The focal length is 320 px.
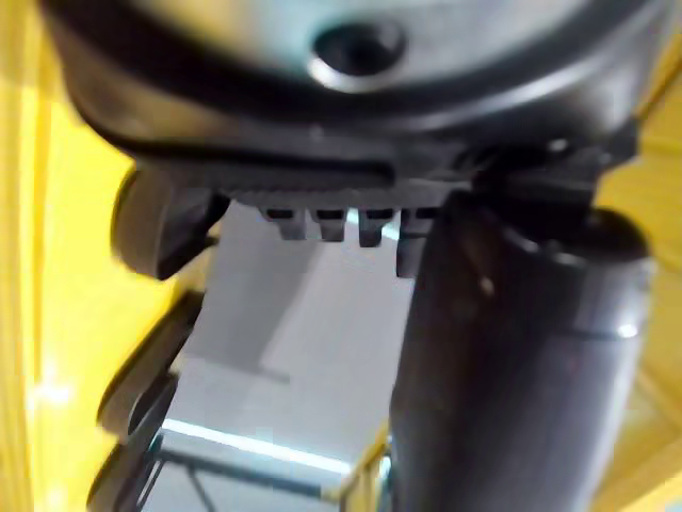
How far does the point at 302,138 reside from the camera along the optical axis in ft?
0.156

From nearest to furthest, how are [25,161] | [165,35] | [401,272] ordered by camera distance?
[165,35], [401,272], [25,161]

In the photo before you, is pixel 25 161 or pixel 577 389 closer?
pixel 577 389

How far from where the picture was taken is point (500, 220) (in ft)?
0.152

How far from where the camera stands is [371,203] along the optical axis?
76mm

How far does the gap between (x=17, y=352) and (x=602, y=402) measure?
372mm

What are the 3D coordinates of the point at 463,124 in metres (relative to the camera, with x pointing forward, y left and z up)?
(0.045, -0.015, 0.021)

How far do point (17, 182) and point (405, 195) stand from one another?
0.250 m

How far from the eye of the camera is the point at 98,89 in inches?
1.76

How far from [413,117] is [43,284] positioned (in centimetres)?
33.0

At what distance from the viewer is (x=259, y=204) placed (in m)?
0.083

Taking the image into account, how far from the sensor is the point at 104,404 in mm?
471

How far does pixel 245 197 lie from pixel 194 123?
0.098 ft

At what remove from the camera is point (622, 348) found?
4.2 centimetres

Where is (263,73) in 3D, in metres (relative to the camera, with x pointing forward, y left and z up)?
(0.042, 0.012, 0.026)

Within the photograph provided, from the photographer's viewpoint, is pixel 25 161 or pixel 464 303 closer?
pixel 464 303

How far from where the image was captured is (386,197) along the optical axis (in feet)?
0.239

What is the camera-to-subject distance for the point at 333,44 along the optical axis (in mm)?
40

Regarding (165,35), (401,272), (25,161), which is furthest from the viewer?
(25,161)

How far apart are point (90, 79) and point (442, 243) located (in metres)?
0.057

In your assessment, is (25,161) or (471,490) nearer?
(471,490)

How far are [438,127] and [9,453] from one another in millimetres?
469

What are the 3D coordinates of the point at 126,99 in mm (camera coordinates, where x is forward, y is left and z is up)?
(45, 32, 24)
